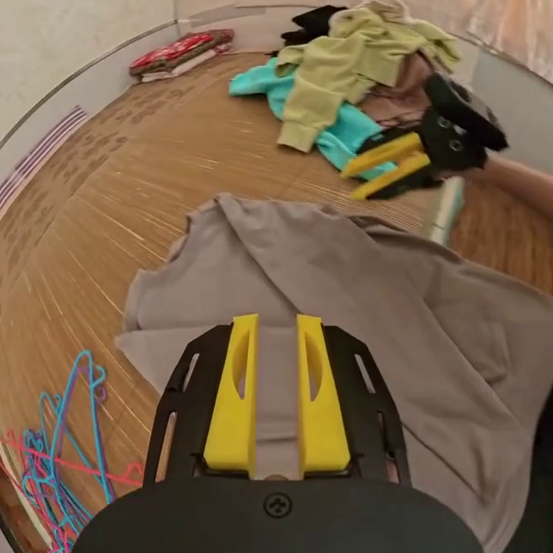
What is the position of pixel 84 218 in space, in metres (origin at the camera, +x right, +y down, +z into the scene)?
(-0.543, -0.186, 0.559)

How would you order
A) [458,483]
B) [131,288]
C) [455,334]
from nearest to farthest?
1. [458,483]
2. [455,334]
3. [131,288]

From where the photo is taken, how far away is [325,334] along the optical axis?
102mm

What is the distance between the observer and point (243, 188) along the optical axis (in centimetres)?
48.3

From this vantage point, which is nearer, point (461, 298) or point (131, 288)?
point (461, 298)

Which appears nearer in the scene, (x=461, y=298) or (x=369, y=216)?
(x=461, y=298)

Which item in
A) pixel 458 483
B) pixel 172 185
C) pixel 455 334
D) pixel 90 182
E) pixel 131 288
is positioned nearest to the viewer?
pixel 458 483

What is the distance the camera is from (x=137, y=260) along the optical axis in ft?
1.426

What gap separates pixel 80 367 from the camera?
346mm

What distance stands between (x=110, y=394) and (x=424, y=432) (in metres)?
0.474

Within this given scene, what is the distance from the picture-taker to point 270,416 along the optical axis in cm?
25.6

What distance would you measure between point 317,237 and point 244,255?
0.386 ft

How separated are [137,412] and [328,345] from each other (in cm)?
36.0

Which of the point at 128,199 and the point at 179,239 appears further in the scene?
the point at 128,199

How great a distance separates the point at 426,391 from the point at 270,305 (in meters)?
0.235

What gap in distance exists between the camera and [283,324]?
0.316 meters

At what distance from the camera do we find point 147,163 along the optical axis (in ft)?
2.014

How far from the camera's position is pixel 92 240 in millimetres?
501

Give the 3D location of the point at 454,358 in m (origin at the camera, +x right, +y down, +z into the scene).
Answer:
(0.228, 0.096, 0.243)

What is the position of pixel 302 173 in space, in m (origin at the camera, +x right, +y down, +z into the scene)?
(0.052, -0.213, 0.479)

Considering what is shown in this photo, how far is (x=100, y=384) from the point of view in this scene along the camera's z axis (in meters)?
0.328

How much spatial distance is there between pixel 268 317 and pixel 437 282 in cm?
25.1

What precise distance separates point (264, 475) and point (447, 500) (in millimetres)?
225
